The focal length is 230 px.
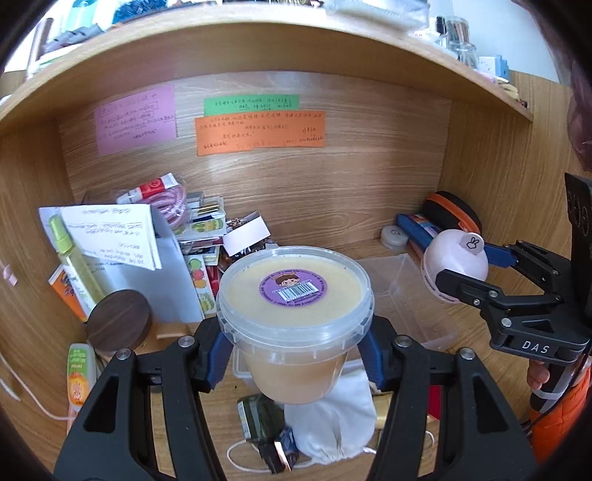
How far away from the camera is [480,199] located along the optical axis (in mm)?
359

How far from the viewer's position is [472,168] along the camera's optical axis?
1.191ft

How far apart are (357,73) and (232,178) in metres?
0.267

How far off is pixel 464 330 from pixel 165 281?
0.473 metres

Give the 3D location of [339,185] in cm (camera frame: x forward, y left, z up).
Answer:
(41.6, -8.2, 10.3)

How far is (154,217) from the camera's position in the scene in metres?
0.201

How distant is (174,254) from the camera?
250 mm

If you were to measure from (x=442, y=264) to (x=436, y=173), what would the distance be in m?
0.428

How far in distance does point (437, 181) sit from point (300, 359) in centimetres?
56.7

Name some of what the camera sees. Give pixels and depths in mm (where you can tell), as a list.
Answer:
- white cloth bag (333, 418): 165 mm
- brown lidded mug (118, 326): 165 mm
- clear bin (411, 296)

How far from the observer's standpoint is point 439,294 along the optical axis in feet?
0.487

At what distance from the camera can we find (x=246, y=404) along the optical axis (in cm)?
18.2

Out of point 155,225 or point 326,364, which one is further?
point 155,225

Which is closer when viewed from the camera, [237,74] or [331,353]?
[331,353]

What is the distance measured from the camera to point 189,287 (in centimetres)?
28.7

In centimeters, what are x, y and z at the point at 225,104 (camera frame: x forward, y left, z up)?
(28.4, 10.5, 20.1)

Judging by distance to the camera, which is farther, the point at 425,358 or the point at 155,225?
the point at 155,225

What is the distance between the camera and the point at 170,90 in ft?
0.795
